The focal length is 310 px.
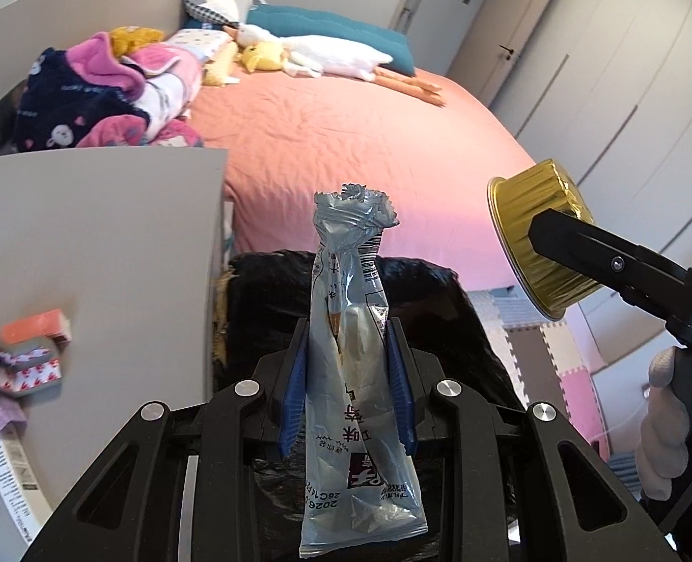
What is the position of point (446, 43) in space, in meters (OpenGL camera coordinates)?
(1.307, 3.076, -3.078)

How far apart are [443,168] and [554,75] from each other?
5.636 ft

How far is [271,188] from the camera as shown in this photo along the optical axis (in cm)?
73.3

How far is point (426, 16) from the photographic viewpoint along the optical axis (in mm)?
2790

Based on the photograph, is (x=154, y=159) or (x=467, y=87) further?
(x=467, y=87)

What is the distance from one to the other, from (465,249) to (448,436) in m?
1.06

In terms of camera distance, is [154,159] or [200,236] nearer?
[200,236]

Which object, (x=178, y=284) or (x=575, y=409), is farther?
(x=575, y=409)

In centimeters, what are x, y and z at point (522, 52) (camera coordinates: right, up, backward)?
(146.3, 186.0, -176.9)

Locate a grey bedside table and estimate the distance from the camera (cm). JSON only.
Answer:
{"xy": [84, 260], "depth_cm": 19.8}

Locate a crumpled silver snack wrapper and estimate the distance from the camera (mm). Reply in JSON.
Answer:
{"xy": [357, 393], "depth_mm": 100}

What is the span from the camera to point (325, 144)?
0.89m

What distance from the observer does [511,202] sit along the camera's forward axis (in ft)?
0.38

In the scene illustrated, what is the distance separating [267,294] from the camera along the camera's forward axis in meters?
0.39

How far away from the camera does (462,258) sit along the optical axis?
107.1 centimetres

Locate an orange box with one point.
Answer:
[38,327]

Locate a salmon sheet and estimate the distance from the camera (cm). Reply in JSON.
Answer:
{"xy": [349, 128], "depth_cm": 98.5}

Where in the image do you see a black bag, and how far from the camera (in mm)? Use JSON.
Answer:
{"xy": [267, 302], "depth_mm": 406}

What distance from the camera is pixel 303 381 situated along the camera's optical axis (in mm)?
101

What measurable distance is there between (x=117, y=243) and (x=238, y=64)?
1.26m

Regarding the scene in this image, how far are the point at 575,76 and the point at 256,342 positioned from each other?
2.48 meters

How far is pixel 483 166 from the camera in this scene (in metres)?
1.13
